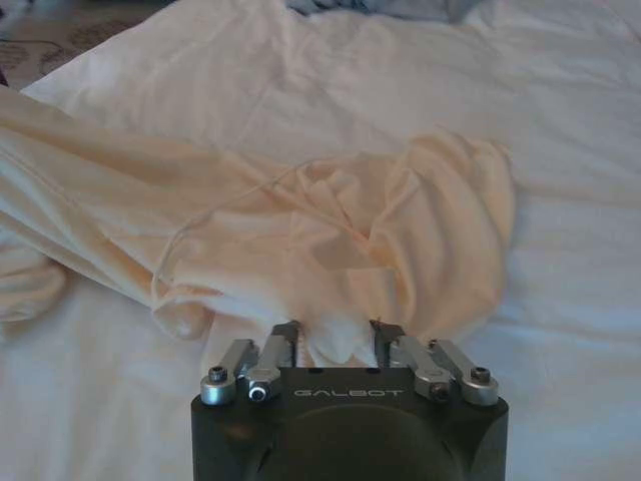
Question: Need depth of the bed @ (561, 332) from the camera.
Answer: It's about 329 mm away.

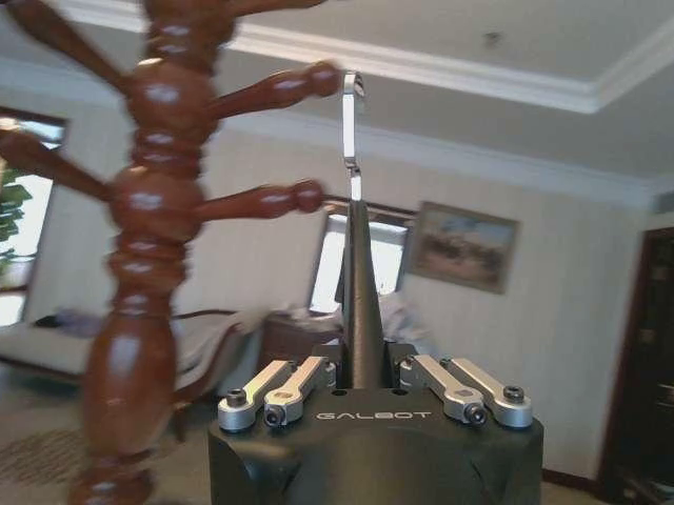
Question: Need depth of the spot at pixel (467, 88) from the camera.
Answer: It's about 2405 mm away.

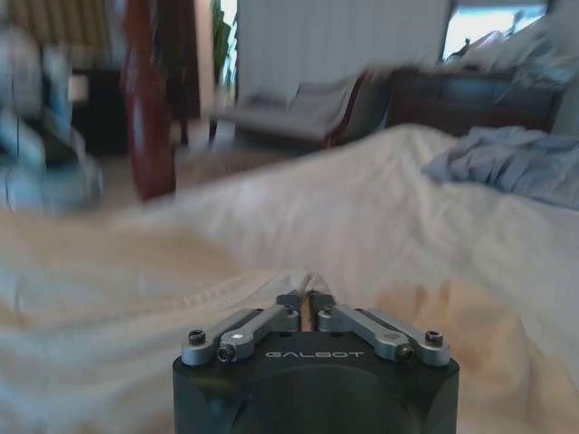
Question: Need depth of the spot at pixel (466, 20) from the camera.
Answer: It's about 2798 mm away.

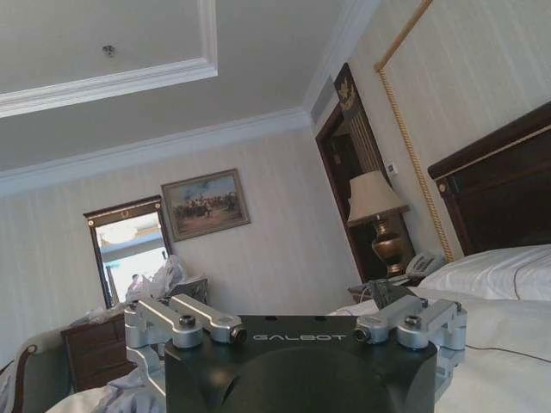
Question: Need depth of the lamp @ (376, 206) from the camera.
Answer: It's about 2192 mm away.

